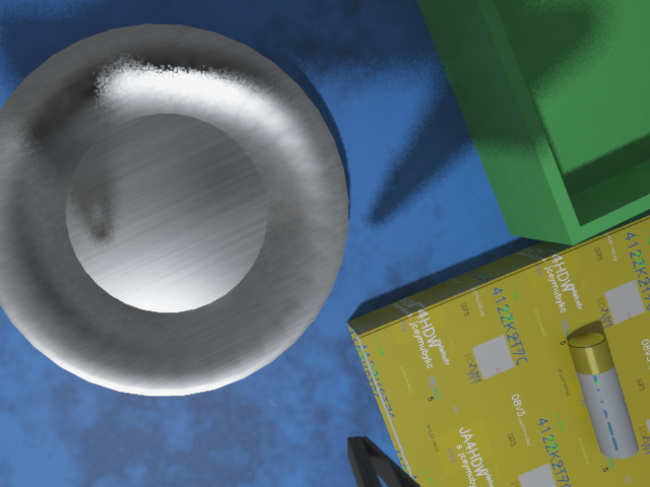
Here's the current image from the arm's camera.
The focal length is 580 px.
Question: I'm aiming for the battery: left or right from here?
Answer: right

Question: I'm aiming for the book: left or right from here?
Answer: right

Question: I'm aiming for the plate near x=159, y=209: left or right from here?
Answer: left

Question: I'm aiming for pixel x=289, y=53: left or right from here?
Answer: right

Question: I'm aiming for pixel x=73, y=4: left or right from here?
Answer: left

